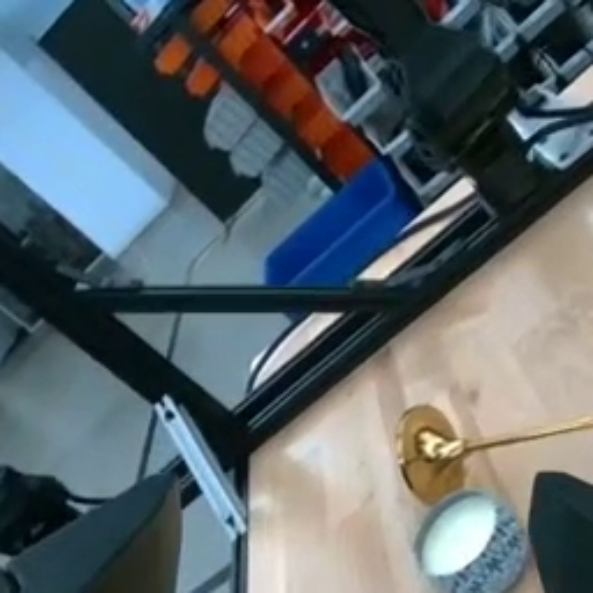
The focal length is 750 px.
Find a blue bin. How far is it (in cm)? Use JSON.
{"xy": [348, 232], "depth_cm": 224.3}
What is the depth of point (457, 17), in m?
2.022
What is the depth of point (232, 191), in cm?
463.4
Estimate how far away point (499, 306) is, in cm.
60.2
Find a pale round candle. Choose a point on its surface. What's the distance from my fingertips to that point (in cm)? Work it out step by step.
Where the fingertips would meet: pixel (353, 503), depth ~ 10.9 cm
Pale round candle: pixel (459, 531), depth ~ 42.2 cm
Forward = object depth - fingertip depth = 42.2 - 10.9 = 31.3 cm
Right of the fingertips ~ 9.0 cm
Down from the fingertips ~ 6.9 cm
Straight-line distance = sqrt(forward**2 + right**2 + down**2) = sqrt(31.3**2 + 9.0**2 + 6.9**2) = 33.3 cm
